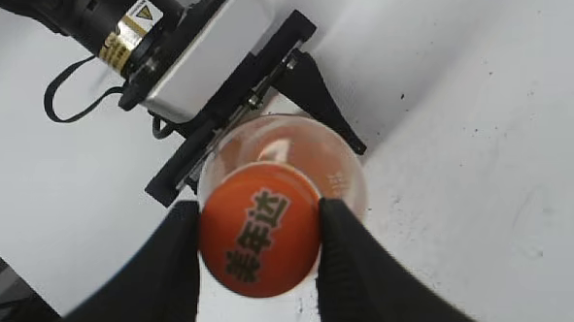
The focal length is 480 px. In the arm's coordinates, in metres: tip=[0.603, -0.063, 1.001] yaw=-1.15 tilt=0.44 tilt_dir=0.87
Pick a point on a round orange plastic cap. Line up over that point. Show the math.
Round orange plastic cap: at (260, 232)
Going straight down, the gripper lands at: (260, 240)
Gap right in the picture ≈ 0.002 m
Gap up in the picture ≈ 0.005 m
Picture right, in the arm's axes = (cos(yaw), sin(yaw)) = (cos(-1.15), sin(-1.15)) = (0.408, -0.913)
Picture up, in the arm's axes = (-sin(yaw), cos(yaw)) = (0.913, 0.408)
Move = gap right × picture right + gap up × picture up = 0.002 × (0.408, -0.913) + 0.005 × (0.913, 0.408) = (0.005, 0.000) m
Target = tip + move = (0.603, -0.063) + (0.005, 0.000) = (0.608, -0.063) m
Length of the move = √(0.005² + 0.000²) = 0.005 m
Lined up before the move (within 0.02 m)? 0.005 < 0.02, so yes
